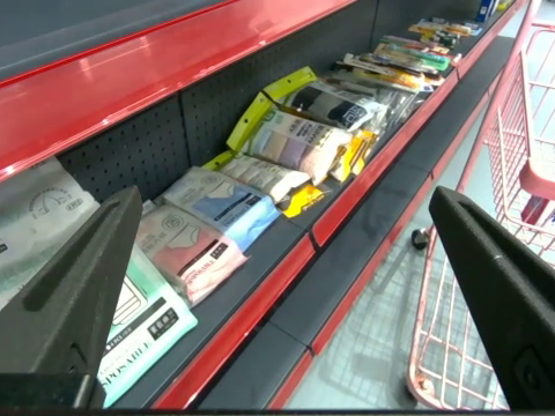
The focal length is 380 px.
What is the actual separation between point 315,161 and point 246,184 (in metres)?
0.14

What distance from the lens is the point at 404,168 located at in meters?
1.45

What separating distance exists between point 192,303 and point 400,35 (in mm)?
1257

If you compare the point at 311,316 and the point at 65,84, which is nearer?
the point at 65,84

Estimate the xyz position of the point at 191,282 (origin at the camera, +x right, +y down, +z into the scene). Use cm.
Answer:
(-12.5, 10.8, 54.6)

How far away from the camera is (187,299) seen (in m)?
0.54

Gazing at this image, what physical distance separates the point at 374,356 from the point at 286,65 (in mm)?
799

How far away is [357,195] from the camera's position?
79.6 cm

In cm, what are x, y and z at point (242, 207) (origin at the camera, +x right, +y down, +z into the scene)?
(-6.1, -0.1, 65.3)

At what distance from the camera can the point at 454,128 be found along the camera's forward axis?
5.358 ft

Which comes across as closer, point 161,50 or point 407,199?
point 161,50

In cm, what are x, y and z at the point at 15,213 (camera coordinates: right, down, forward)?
(-35.5, 0.7, 49.7)

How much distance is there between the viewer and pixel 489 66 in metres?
2.08

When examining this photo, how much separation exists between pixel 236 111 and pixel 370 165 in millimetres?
317

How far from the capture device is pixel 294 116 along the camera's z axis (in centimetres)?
80.8

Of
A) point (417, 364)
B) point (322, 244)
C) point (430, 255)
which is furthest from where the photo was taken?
point (430, 255)

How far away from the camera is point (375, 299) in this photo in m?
1.17

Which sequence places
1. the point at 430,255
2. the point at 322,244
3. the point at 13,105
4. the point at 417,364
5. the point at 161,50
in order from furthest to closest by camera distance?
the point at 430,255 > the point at 417,364 > the point at 322,244 > the point at 161,50 > the point at 13,105

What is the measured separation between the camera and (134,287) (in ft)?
1.61

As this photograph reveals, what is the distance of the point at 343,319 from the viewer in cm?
111.6

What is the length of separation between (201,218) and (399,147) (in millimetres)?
539

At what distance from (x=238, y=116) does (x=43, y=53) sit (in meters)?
0.69
